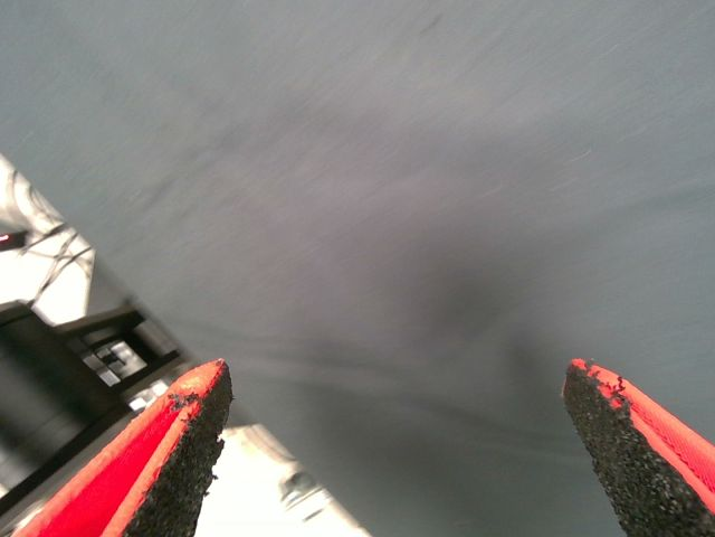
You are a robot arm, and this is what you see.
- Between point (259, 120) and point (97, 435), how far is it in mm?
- ~378 millimetres
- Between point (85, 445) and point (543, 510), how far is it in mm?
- ~386 millimetres
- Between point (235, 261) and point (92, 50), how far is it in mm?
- ~90 millimetres
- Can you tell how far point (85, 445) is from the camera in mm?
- Roughly 378 millimetres.
